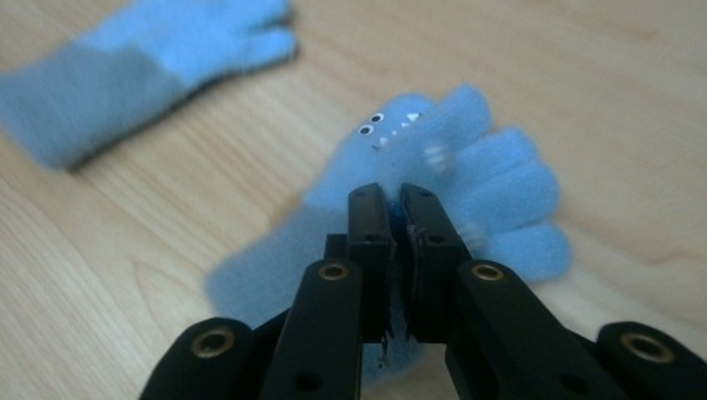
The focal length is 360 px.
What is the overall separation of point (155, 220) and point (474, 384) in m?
0.127

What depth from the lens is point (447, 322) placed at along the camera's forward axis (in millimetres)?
77

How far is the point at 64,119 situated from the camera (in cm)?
14.3

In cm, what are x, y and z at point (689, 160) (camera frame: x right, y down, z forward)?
(13.5, -1.6, 14.4)

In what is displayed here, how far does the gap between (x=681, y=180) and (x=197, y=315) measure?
18.7cm

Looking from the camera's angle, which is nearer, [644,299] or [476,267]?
[476,267]

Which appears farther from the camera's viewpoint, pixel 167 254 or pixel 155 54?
pixel 155 54

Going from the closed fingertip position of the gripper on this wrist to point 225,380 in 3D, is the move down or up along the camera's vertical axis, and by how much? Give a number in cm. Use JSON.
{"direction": "down", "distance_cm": 1.9}

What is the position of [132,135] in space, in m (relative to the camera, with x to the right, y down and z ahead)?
(-0.096, -0.028, 0.157)

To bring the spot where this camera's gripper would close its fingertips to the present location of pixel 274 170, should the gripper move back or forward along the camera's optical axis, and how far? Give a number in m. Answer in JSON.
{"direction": "forward", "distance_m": 0.036}

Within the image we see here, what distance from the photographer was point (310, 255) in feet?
0.350

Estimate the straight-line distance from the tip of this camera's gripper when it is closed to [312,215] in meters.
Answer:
0.022

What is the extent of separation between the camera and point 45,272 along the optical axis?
134 mm

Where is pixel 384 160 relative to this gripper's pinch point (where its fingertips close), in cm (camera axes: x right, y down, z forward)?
(0.2, -1.9, 0.7)

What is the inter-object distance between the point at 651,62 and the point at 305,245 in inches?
7.02

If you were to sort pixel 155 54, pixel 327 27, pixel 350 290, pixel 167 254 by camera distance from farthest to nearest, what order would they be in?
pixel 327 27
pixel 155 54
pixel 167 254
pixel 350 290

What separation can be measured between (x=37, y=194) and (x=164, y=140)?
0.054 metres

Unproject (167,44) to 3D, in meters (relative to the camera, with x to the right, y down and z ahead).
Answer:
(-0.082, -0.069, 0.159)

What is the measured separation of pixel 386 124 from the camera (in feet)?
0.438

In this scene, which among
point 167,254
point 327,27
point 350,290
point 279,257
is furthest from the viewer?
point 327,27

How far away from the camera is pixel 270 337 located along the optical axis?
0.214 ft

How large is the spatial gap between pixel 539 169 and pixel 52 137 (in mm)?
179

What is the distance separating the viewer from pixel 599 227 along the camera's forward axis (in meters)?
0.134

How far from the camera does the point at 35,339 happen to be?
124mm

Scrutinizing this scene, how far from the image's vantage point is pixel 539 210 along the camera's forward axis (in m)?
0.112

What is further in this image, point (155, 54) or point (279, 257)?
point (155, 54)

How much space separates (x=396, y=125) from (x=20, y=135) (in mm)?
143
